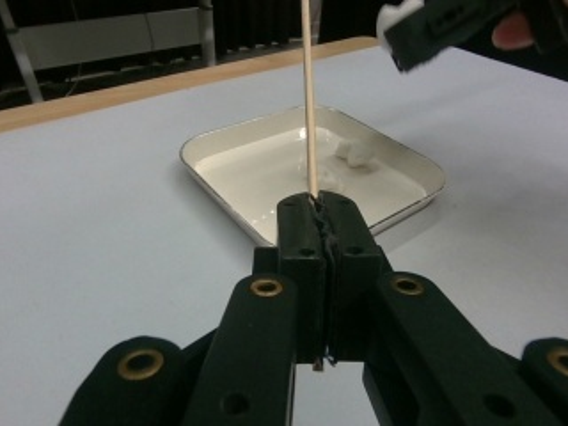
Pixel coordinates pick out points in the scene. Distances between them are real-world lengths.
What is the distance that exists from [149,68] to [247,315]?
2.283 meters

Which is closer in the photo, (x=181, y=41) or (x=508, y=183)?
(x=508, y=183)

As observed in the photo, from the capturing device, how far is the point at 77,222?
24.5cm

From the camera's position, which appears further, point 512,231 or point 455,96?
point 455,96

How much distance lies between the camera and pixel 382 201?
271 mm

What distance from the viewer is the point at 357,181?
0.946 ft

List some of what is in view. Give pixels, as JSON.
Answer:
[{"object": "thin wooden skewer", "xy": [309, 98]}]

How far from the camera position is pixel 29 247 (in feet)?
0.740

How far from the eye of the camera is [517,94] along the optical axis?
1.446 ft

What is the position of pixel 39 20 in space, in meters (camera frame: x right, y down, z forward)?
(-0.939, -0.741, 1.454)

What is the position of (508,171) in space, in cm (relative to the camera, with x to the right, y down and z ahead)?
(18.2, -3.4, 31.5)

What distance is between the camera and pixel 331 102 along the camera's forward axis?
403 mm

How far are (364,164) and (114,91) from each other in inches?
12.56

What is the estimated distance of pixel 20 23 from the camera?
4.632ft

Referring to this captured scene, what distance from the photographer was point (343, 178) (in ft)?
0.953

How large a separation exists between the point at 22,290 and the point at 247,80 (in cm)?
31.9

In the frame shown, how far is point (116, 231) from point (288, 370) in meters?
0.213

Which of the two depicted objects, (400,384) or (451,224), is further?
(451,224)
